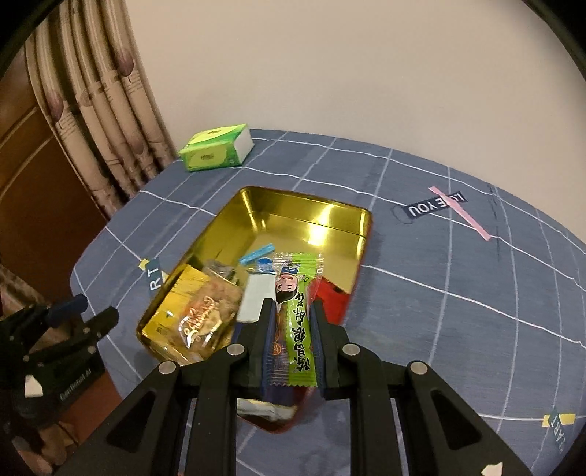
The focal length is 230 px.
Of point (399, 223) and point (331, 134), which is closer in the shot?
point (399, 223)

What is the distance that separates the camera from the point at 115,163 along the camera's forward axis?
0.617 metres

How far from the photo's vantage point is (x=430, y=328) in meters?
0.193

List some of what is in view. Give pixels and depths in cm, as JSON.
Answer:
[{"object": "tin", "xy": [293, 223], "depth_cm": 30.3}, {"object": "long green snack stick", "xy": [299, 322], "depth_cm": 11.1}]

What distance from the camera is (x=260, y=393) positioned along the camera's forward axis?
0.065 m

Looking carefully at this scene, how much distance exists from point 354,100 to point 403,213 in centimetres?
26.1

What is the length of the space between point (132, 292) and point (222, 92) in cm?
55.0

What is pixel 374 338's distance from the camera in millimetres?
199

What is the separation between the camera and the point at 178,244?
31.0 centimetres

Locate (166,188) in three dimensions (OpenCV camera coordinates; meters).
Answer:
(-0.274, -0.134, 0.428)

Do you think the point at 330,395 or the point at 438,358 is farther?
the point at 438,358

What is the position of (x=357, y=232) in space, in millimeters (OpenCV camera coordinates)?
(82, -20, 274)

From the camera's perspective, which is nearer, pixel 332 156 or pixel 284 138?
pixel 332 156

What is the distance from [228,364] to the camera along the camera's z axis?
0.069 m

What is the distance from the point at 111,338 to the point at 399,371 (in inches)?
13.26

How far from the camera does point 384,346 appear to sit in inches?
7.58

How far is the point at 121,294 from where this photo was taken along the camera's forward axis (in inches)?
10.38

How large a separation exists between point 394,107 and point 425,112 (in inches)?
2.46
